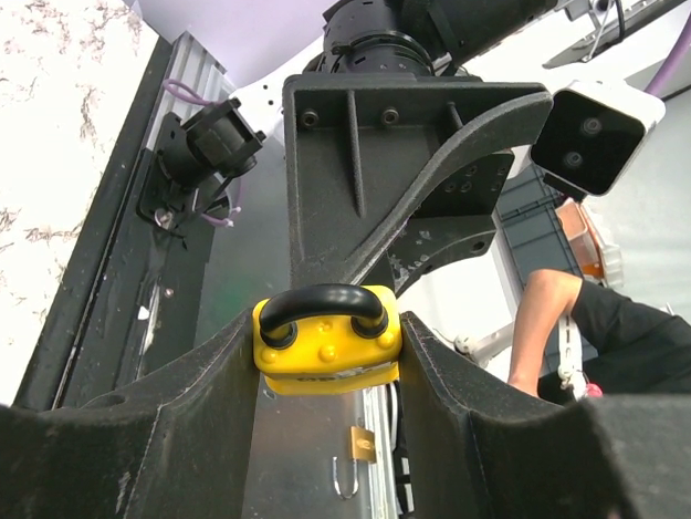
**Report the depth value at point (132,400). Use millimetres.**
73

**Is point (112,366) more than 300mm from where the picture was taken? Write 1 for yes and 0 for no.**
1

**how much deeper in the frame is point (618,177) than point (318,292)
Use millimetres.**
87

